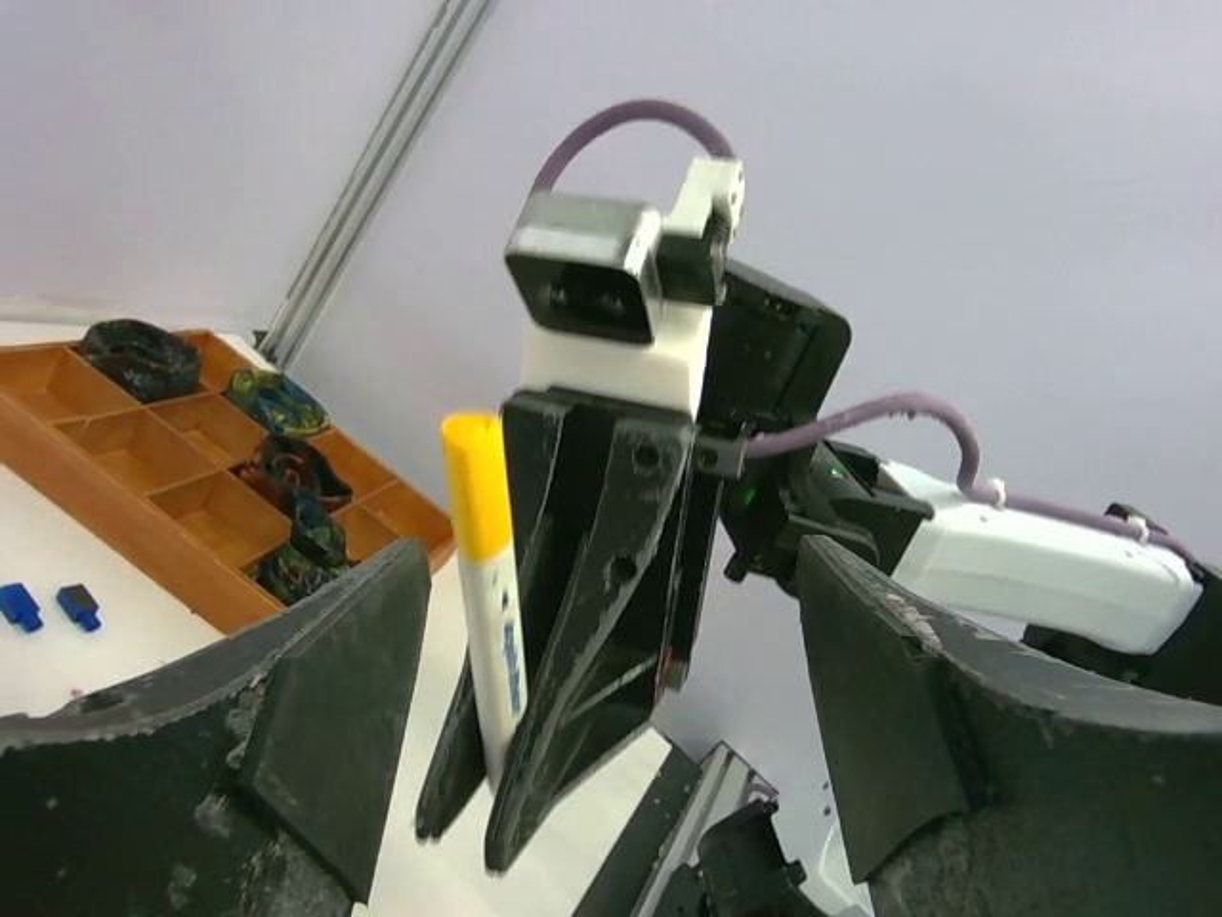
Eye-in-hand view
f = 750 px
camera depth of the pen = 15 cm
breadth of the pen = 1 cm
